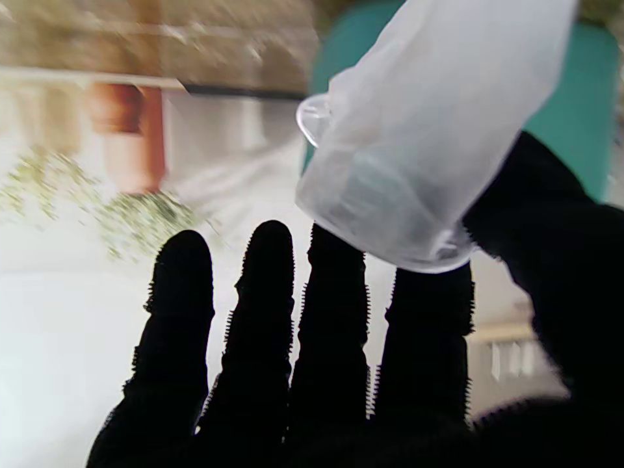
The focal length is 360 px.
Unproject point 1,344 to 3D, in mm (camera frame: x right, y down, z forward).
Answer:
(-466, 167, 541)

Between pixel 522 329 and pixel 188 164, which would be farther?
pixel 522 329

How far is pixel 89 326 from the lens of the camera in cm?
56.9

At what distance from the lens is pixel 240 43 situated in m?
0.326

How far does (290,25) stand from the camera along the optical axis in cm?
28.1

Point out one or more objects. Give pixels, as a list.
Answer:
- thin clear glove [431, 130]

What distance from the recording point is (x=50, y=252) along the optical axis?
53.9cm

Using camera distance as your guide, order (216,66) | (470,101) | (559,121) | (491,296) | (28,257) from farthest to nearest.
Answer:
1. (491,296)
2. (28,257)
3. (216,66)
4. (559,121)
5. (470,101)

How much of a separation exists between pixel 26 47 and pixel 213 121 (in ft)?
0.789

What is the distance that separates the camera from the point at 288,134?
1.941 feet

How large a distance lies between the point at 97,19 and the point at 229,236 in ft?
1.191

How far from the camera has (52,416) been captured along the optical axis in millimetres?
573

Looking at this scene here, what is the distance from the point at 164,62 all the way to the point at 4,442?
629 mm

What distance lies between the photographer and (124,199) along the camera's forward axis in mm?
550

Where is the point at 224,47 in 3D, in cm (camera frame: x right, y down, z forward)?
(-8.3, -17.8, 33.9)

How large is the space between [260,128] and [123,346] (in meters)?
0.419

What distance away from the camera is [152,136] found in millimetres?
539

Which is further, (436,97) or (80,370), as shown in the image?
(80,370)
